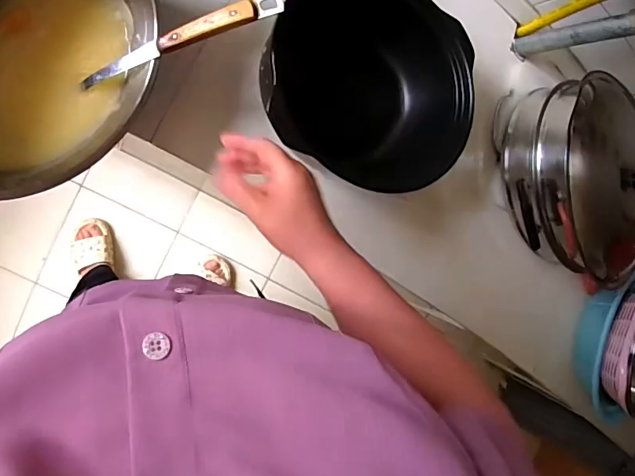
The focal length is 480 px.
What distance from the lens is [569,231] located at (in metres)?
0.59

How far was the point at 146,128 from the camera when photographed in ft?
1.74

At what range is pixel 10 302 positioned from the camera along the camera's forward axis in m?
1.09

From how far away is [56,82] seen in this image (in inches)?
18.21

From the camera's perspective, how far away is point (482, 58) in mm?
777

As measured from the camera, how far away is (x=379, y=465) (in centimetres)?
20.2
